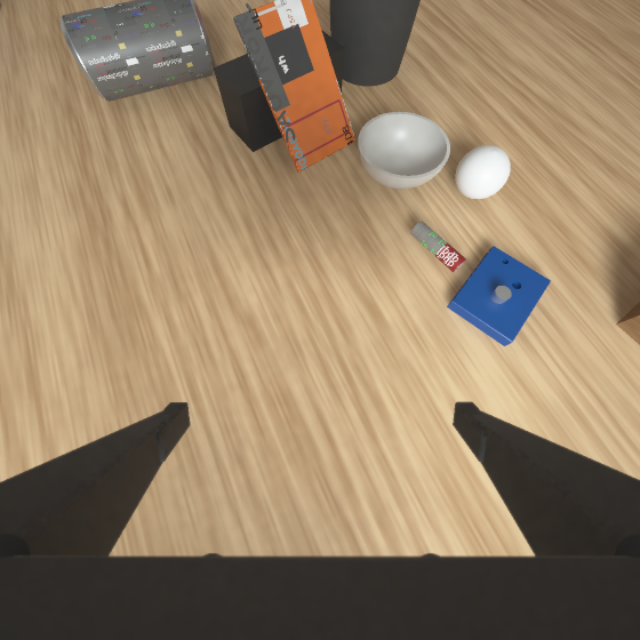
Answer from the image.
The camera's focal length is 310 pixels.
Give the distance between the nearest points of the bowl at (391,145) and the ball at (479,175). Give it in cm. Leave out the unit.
1.2
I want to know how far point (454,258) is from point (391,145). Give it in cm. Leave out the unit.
13.8
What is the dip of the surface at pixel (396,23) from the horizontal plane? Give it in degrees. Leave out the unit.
86
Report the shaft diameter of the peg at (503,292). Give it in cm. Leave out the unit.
1.2
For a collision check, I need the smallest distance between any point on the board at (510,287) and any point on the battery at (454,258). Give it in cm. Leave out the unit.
1.0
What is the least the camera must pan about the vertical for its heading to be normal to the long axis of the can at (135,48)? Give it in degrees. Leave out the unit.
23
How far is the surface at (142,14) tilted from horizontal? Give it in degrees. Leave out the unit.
22
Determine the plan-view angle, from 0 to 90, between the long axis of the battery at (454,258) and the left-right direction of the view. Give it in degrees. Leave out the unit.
50
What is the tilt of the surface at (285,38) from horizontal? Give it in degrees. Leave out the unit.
49
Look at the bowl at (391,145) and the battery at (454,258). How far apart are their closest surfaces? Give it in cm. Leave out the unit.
3.3
